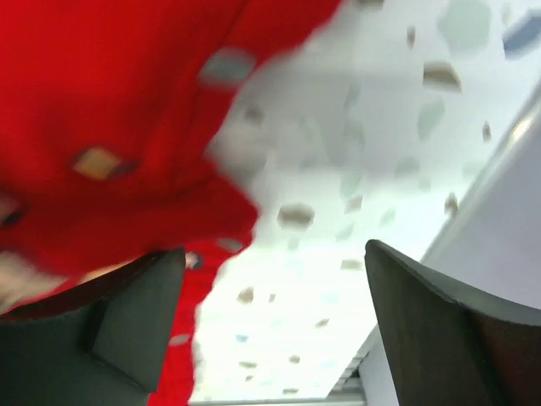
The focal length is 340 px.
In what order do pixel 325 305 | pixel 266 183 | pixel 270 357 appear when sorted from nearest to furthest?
pixel 266 183 < pixel 325 305 < pixel 270 357

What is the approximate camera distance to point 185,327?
233mm

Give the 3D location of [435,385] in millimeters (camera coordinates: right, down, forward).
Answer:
(42, 46, 83)

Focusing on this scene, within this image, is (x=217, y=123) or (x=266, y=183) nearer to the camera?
(x=217, y=123)

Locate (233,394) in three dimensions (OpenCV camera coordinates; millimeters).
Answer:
(-41, 211, 363)

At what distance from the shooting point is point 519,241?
0.181 metres

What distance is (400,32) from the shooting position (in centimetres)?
11.7

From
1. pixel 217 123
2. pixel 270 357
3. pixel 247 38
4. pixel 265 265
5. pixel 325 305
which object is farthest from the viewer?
pixel 270 357

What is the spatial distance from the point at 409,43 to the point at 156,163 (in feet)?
0.340

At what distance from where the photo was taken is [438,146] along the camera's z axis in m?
0.151

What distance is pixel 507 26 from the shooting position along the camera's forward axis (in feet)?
0.385

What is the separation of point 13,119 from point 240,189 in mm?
88

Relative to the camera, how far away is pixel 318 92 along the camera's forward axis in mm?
130

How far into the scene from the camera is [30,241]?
0.129 meters

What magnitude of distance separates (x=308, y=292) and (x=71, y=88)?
0.585 feet

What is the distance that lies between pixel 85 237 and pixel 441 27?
0.154m

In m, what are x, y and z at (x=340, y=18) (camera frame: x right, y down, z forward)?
(0.024, -0.062, 0.112)

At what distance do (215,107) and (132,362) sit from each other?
0.290ft

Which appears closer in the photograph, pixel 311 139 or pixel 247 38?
pixel 247 38

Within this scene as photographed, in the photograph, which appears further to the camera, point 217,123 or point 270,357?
point 270,357

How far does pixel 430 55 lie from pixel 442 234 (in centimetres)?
11.1

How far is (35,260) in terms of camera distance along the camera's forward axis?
131 millimetres

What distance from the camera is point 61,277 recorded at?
13.9 centimetres
